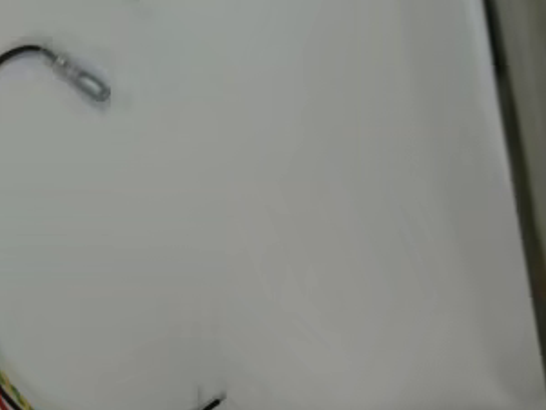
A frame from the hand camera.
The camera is 224 mm above the table.
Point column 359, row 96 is 0 mm above the table.
